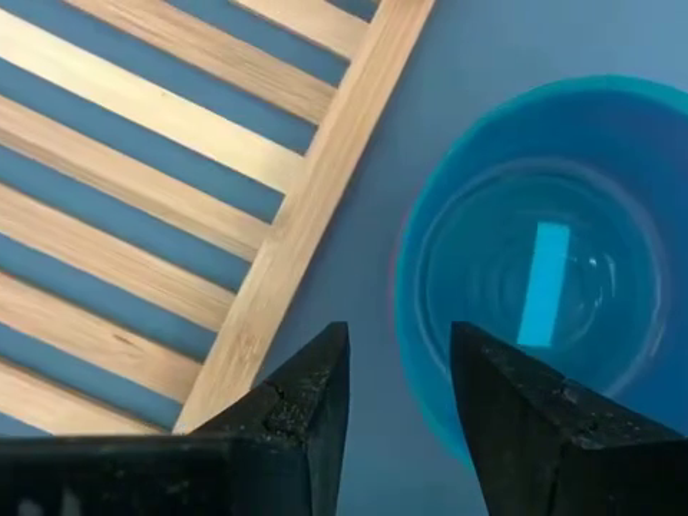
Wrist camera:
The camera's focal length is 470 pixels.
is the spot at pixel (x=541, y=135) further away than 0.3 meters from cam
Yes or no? No.
